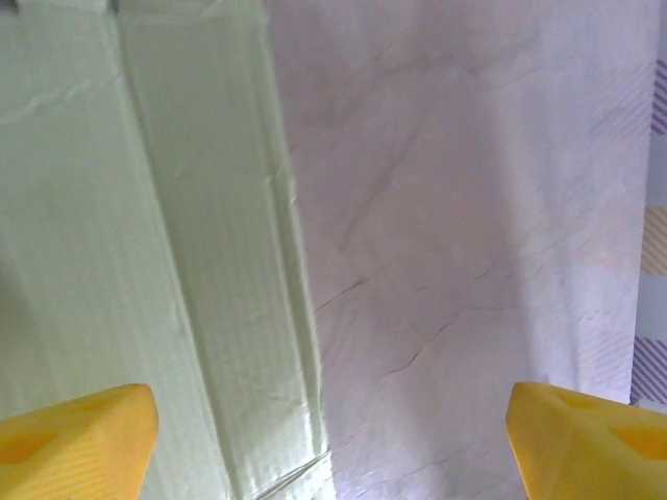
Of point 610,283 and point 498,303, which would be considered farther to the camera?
point 610,283

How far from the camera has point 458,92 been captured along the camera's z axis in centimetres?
19.0

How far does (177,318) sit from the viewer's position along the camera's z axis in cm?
11.0

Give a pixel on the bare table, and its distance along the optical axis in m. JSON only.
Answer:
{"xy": [469, 261], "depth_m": 0.212}

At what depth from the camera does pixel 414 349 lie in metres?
0.186

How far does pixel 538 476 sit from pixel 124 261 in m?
0.103

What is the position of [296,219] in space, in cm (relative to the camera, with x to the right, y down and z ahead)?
(-1.0, -1.0, 13.3)

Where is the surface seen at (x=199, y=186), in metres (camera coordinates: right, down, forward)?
(-0.035, -0.017, 0.110)

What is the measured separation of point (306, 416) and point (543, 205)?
0.215 metres

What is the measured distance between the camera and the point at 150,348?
4.16 inches

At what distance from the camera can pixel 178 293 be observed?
0.109 metres

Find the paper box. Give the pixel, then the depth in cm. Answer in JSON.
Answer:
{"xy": [105, 261], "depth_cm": 9.7}

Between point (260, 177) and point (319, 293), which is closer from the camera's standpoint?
point (260, 177)

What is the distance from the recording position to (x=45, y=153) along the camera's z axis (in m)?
0.087

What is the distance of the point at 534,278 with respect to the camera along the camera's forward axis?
0.889 feet

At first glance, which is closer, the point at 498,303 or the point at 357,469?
the point at 357,469

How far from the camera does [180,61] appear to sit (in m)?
0.104

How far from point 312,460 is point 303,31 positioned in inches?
5.82

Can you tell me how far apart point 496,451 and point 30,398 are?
0.261 metres
